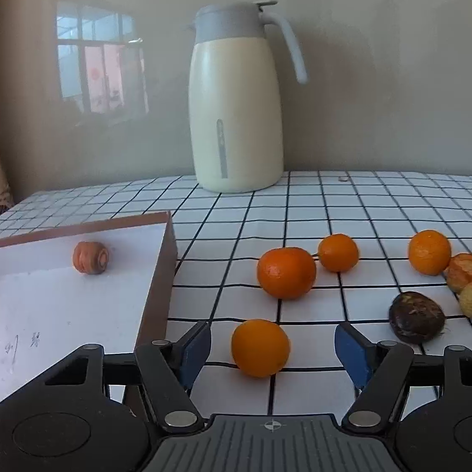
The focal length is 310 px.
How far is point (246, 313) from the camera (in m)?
0.223
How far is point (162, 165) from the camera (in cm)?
54.3
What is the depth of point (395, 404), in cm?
6.5
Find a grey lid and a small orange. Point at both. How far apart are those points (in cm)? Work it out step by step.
Grey lid: at (229, 24), depth ≈ 32.4 cm
Small orange: at (260, 347), depth ≈ 16.3 cm
Difference across the image ≈ 35.1 cm
Depth difference = 32.4 - 16.3 = 16.1 cm
Straight-line distance = √(difference across the image² + depth difference²) = √(35.1² + 16.1²) = 38.6 cm
